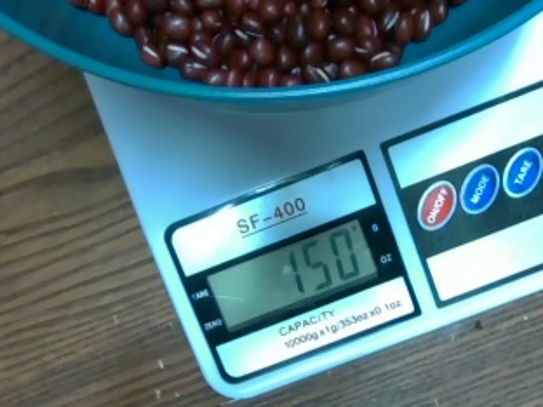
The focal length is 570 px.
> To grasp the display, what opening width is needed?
1.8 cm.
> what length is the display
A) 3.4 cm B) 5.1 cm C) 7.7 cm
B) 5.1 cm
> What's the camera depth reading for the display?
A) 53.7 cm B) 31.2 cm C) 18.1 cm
C) 18.1 cm
